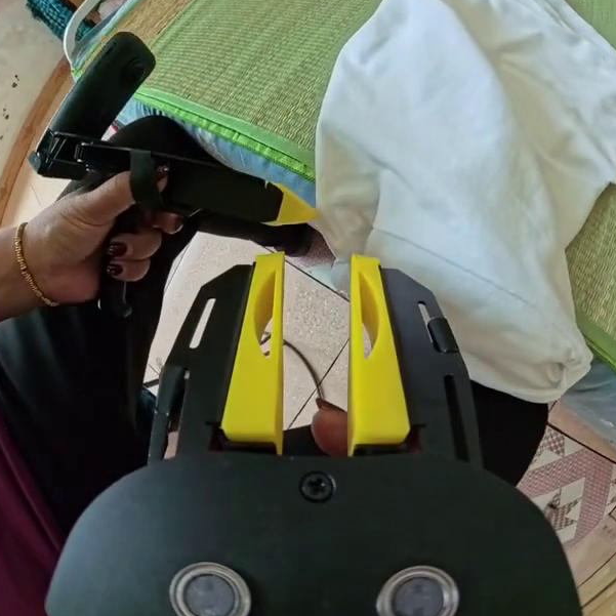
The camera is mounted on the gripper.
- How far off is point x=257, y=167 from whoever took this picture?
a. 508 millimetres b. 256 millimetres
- b
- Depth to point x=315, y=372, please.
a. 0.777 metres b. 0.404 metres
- a
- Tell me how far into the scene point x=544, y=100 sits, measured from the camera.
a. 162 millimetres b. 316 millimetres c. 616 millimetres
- a
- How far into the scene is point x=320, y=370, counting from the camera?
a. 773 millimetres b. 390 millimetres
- a
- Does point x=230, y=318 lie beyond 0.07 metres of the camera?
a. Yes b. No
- a
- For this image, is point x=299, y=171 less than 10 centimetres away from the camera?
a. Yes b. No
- b
